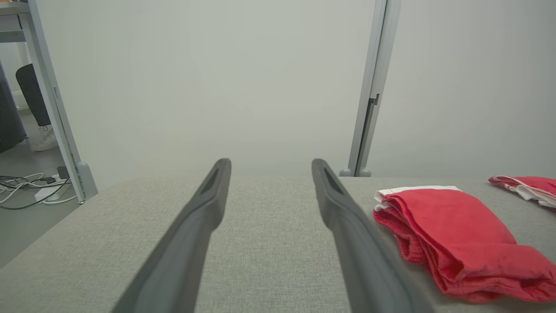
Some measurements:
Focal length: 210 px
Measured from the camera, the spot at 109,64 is 63.2 cm away.
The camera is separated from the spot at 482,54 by 60.5 cm.
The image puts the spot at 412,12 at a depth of 56.9 cm.
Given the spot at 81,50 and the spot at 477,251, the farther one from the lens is the spot at 81,50.
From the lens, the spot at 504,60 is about 61.0 cm away.
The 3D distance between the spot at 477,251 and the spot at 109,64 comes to 89.8 cm.
